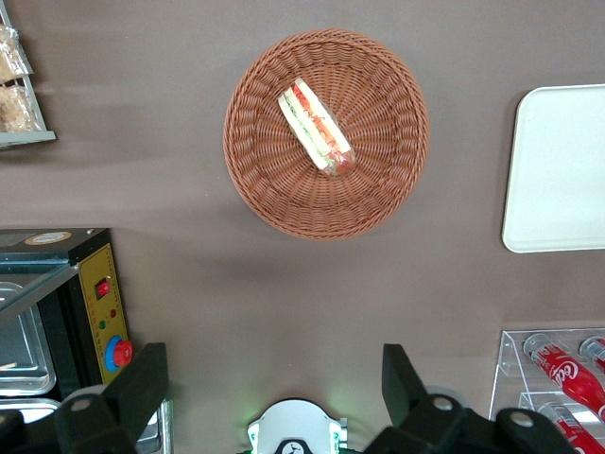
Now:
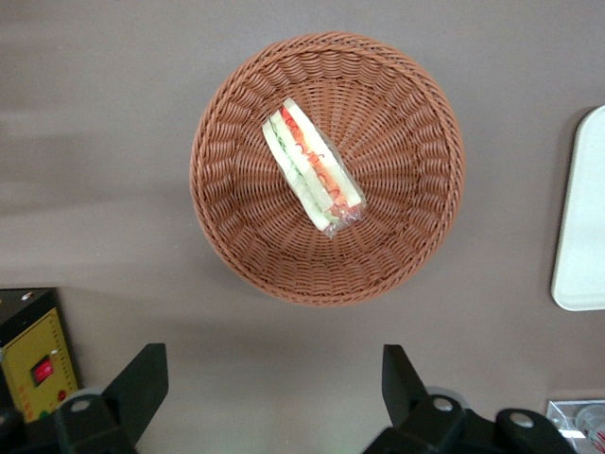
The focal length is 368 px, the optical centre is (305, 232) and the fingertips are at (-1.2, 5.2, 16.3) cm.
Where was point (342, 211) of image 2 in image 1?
[336, 156]
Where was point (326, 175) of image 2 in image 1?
[326, 131]
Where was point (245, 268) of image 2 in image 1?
[262, 208]
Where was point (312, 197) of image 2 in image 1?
[315, 146]
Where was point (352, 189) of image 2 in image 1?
[344, 141]
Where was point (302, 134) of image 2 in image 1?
[309, 103]
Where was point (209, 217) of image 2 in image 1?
[236, 167]
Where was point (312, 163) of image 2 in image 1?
[315, 123]
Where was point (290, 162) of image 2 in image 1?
[299, 123]
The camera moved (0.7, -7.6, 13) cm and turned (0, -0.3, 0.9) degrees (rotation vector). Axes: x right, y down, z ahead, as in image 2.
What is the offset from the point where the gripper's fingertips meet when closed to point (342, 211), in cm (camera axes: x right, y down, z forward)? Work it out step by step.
In image 1: (336, 156)
Lens distortion: small
Corrected for the turn = (336, 156) rotated by (0, 0.3, -0.9) degrees = (337, 155)
Parallax in y = 155 - 211 = -56 px
Pixels from centre = 155 - 232 = -77 px
Depth = (focal length * move down - pixels from centre * move ahead) / parallax = (368 * (-7.6) - (-77) * 13) / (-56) = (-2796.8 - (-1001)) / (-56) = -1795.8 / (-56) = 32.1 cm
Right of the camera = (x - centre x) * depth / focal length = (342 - 305) * 32.1 / 368 = 3.2 cm
Down from the camera = (y - centre y) * depth / focal length = (211 - 232) * 32.1 / 368 = -1.8 cm
Offset = (right, down, depth) - fingertips = (3.2, -1.8, 32.1) - (-1.2, 5.2, 16.3) = (4.4, -7.0, 15.8) cm
If I closed now, would that point be between the fingertips? no
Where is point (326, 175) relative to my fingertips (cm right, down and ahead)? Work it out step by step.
In image 1: (326, 131)
Lens distortion: small
Corrected for the turn = (326, 131) rotated by (0, 0.3, -0.9) degrees = (326, 131)
Parallax in y = 131 - 175 = -44 px
Pixels from centre = 131 - 232 = -101 px
Depth = (focal length * move down - pixels from centre * move ahead) / parallax = (368 * (-7.6) - (-101) * 13) / (-44) = (-2796.8 - (-1313)) / (-44) = -1483.8 / (-44) = 33.7 cm
Right of the camera = (x - centre x) * depth / focal length = (326 - 305) * 33.7 / 368 = 1.9 cm
Down from the camera = (y - centre y) * depth / focal length = (175 - 232) * 33.7 / 368 = -5.2 cm
Offset = (right, down, depth) - fingertips = (1.9, -5.2, 33.7) - (-1.2, 5.2, 16.3) = (3.1, -10.4, 17.4) cm
If I closed now, would that point be between the fingertips? no
